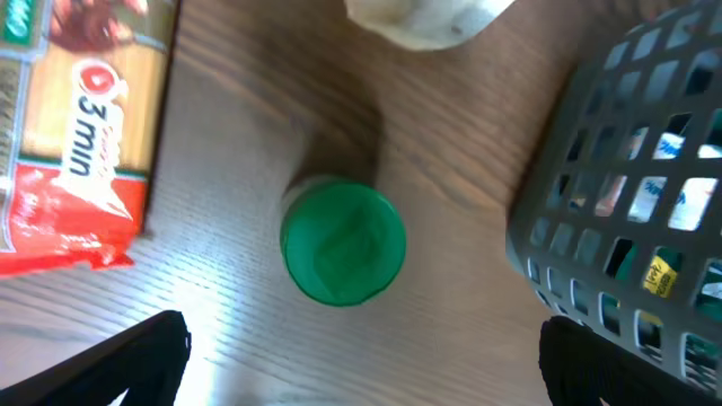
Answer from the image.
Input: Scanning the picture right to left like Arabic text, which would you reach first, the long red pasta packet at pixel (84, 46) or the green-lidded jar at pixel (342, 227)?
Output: The green-lidded jar
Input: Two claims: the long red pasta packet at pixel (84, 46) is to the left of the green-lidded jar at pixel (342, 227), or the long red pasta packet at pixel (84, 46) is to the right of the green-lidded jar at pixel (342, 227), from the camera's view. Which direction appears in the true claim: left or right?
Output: Left
